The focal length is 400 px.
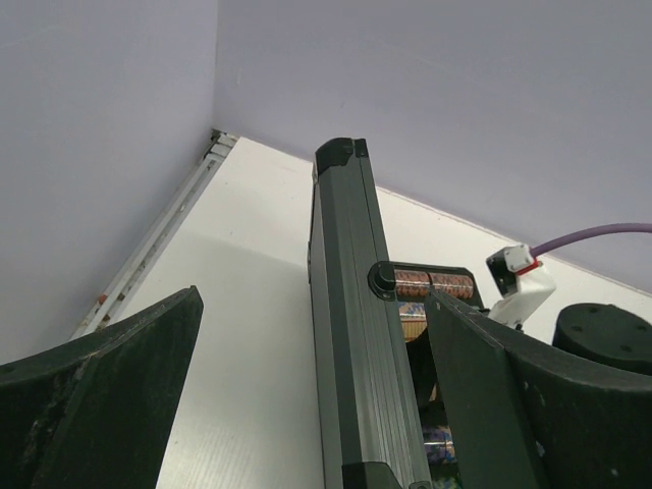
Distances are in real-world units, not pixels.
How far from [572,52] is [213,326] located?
1.906 feet

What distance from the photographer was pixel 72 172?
389mm

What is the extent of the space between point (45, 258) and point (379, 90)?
49.5cm

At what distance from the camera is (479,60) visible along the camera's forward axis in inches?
21.55

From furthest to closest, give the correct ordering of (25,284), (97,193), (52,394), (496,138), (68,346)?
(496,138)
(97,193)
(25,284)
(68,346)
(52,394)

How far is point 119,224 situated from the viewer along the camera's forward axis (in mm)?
515

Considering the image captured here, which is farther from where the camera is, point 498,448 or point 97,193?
point 97,193

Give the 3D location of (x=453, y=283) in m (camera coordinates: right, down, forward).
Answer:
(0.178, 0.049, 0.568)

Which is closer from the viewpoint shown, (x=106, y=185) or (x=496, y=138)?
(x=106, y=185)

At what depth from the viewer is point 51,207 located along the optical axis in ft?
1.23

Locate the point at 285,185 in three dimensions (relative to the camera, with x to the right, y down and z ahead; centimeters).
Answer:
(-7.4, -10.9, 68.7)

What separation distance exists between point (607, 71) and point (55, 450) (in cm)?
66.8

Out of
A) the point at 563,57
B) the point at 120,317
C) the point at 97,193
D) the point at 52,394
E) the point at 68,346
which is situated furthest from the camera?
the point at 563,57

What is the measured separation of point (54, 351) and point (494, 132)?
0.65m

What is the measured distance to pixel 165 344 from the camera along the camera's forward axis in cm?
11.9

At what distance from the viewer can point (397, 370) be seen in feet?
0.83

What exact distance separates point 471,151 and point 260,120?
367 millimetres

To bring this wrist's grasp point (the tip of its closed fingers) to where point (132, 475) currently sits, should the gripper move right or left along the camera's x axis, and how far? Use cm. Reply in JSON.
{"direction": "left", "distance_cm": 4.3}

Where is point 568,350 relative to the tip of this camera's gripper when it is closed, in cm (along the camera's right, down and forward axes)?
(15.9, 4.6, 10.2)

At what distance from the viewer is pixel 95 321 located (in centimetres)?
49.0

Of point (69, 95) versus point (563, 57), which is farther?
point (563, 57)

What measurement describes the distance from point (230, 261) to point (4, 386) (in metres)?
0.51

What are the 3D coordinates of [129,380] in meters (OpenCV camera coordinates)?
(-0.049, 0.032, 0.098)

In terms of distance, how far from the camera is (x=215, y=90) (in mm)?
683

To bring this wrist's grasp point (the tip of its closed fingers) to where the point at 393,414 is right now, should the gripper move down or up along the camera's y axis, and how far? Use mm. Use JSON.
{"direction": "down", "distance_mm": 79}

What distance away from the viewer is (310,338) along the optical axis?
530 millimetres

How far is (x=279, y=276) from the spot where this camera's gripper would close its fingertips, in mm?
431
